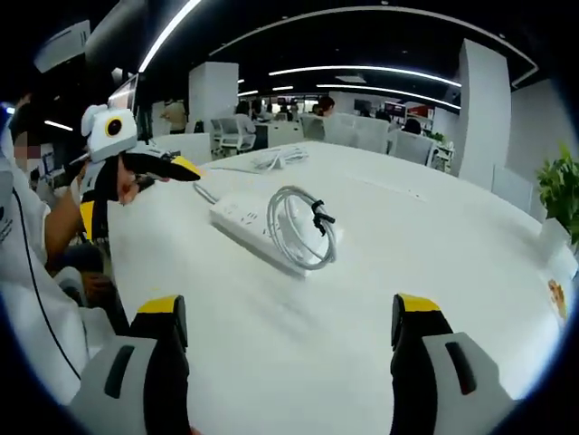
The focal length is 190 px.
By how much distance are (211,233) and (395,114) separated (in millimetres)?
5415

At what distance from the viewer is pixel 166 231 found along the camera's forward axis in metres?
0.285

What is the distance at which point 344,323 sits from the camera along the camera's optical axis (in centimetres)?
15.7

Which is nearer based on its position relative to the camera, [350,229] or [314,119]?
[350,229]

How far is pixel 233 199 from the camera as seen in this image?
317 millimetres

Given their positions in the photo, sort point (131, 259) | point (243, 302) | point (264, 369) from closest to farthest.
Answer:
point (264, 369), point (243, 302), point (131, 259)

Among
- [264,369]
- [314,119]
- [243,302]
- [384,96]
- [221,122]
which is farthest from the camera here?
[384,96]

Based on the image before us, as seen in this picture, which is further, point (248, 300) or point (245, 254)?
point (245, 254)

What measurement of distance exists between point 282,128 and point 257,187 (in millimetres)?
2831

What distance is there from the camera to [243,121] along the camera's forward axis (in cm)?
292.8

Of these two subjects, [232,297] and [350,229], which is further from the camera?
[350,229]

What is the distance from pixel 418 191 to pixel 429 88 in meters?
5.100

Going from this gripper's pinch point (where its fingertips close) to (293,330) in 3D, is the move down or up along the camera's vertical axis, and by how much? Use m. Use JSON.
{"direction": "down", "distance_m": 0.049}

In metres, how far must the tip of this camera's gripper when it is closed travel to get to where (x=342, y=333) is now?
0.068

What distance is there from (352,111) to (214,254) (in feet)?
17.489

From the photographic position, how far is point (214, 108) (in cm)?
382.5

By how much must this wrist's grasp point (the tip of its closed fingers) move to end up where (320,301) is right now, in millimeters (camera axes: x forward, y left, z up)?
(55, -21, -32)

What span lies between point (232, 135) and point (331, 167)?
3145 millimetres

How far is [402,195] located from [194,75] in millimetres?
5298

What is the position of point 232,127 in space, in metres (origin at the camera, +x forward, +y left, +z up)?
(3.133, 1.038, 1.641)

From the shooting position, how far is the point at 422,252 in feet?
0.794

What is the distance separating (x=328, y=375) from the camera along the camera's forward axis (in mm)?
113

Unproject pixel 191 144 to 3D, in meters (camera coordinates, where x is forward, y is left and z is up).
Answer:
(1.971, 1.183, 0.870)

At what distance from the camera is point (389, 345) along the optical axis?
0.424 ft

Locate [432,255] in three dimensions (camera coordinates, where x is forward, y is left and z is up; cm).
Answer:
(23.3, -22.4, -6.0)

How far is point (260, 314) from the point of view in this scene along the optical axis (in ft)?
0.554

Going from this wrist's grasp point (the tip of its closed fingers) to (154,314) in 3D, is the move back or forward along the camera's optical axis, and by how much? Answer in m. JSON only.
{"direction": "back", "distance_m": 0.059}
